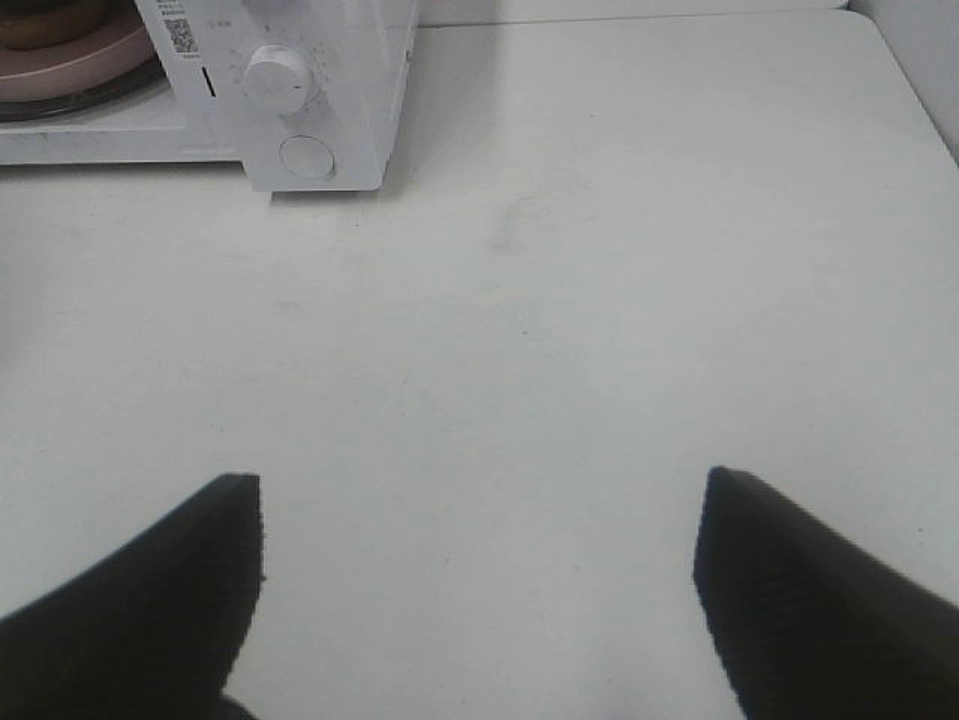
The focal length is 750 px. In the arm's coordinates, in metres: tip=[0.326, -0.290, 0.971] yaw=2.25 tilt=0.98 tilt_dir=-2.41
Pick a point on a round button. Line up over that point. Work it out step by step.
Round button: at (277, 78)
Spot straight below the gripper: below the picture
Offset right in the picture ≈ -0.124 m
Offset up in the picture ≈ 0.335 m
Picture right, in the arm's axes = (cos(yaw), sin(yaw)) = (cos(2.25), sin(2.25)) = (-0.628, 0.778)
Picture up, in the arm's axes = (-sin(yaw), cos(yaw)) = (-0.778, -0.628)
Move = offset right × picture right + offset up × picture up = -0.124 × (-0.628, 0.778) + 0.335 × (-0.778, -0.628) = (-0.183, -0.307) m
Goal = tip + move = (0.326, -0.290) + (-0.183, -0.307) = (0.143, -0.597) m
Distance to move = √((-0.183)² + (-0.307)²) = 0.357 m
Lined up before moving (within 0.02 m)? 0.357 ≥ 0.02, so no
